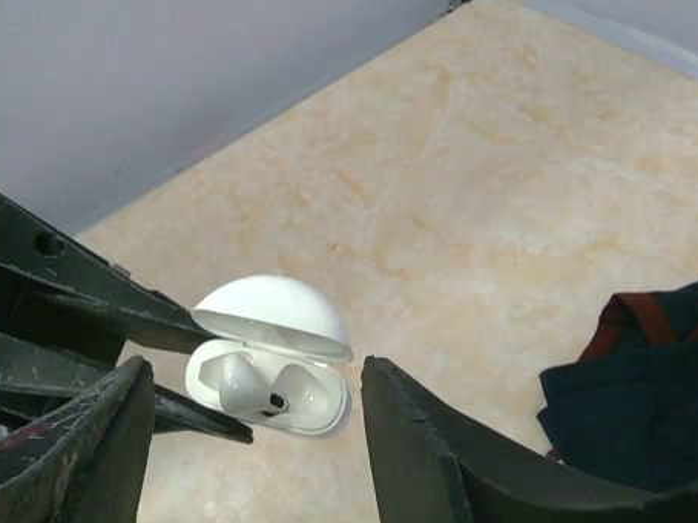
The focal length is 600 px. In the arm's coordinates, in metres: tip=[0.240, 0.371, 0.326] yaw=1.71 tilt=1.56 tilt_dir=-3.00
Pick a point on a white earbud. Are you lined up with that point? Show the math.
White earbud: pixel (244, 391)
Spot straight below the gripper: (276, 398)
Gap right in the image ≈ -0.008 m
Gap up in the image ≈ 0.002 m
Image right, in the arm's axes = (cos(yaw), sin(yaw)) = (cos(1.71), sin(1.71)) = (-0.139, 0.990)
Image up, in the arm's axes = (-sin(yaw), cos(yaw)) = (-0.990, -0.139)
Move = gap right · image right + gap up · image up = -0.008 · (-0.139, 0.990) + 0.002 · (-0.990, -0.139) = (-0.001, -0.008) m
Goal = tip + move = (0.240, 0.371) + (-0.001, -0.008) = (0.239, 0.363) m
Distance to move = √((-0.001)² + (-0.008)²) = 0.008 m
Lined up (within 0.02 m)? 0.008 < 0.02, so yes
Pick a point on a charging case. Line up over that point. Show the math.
Charging case: pixel (272, 319)
Spot straight below the gripper: (276, 398)
Gap right in the image ≈ 0.003 m
Gap up in the image ≈ 0.015 m
Image right, in the arm's axes = (cos(yaw), sin(yaw)) = (cos(1.71), sin(1.71)) = (-0.139, 0.990)
Image up, in the arm's axes = (-sin(yaw), cos(yaw)) = (-0.990, -0.139)
Move = gap right · image right + gap up · image up = 0.003 · (-0.139, 0.990) + 0.015 · (-0.990, -0.139) = (-0.015, 0.001) m
Goal = tip + move = (0.240, 0.371) + (-0.015, 0.001) = (0.225, 0.372) m
Distance to move = √((-0.015)² + 0.001²) = 0.015 m
Already lined up (within 0.02 m)? 0.015 < 0.02, so yes
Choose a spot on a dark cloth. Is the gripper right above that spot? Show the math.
Dark cloth: pixel (661, 404)
Spot straight below the gripper: (276, 398)
Gap right in the image ≈ 0.196 m
Gap up in the image ≈ 0.101 m
Image right, in the arm's axes = (cos(yaw), sin(yaw)) = (cos(1.71), sin(1.71)) = (-0.139, 0.990)
Image up, in the arm's axes = (-sin(yaw), cos(yaw)) = (-0.990, -0.139)
Move = gap right · image right + gap up · image up = 0.196 · (-0.139, 0.990) + 0.101 · (-0.990, -0.139) = (-0.127, 0.180) m
Goal = tip + move = (0.240, 0.371) + (-0.127, 0.180) = (0.113, 0.551) m
Distance to move = √((-0.127)² + 0.180²) = 0.220 m
Lined up (within 0.02 m)? 0.220 ≥ 0.02, so no
